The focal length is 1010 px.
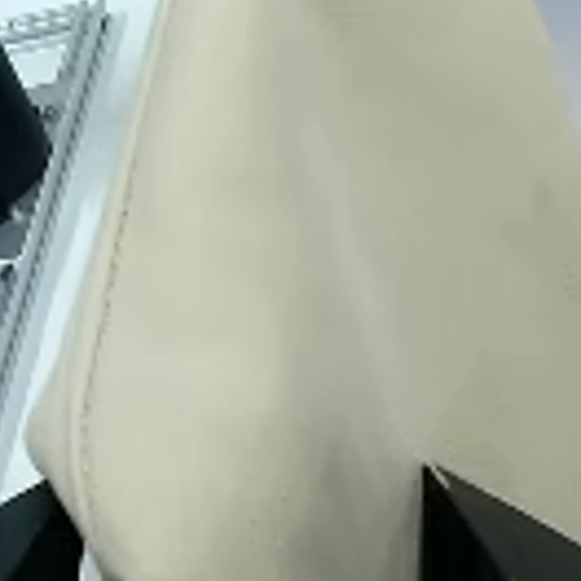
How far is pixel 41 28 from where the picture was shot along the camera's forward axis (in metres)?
0.793

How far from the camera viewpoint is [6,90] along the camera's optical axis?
1.975 ft

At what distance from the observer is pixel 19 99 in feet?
2.032

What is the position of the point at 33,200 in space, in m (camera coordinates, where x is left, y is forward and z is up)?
(0.158, 0.622, 0.055)

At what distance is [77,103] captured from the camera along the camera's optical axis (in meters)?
0.704

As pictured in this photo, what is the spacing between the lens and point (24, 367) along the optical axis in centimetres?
53.7

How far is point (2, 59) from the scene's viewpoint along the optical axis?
603 mm

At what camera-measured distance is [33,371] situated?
20.88 inches

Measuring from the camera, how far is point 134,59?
2.440 ft

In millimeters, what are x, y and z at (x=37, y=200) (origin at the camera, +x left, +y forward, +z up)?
(155, 621, 55)

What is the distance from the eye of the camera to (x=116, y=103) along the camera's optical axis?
705mm
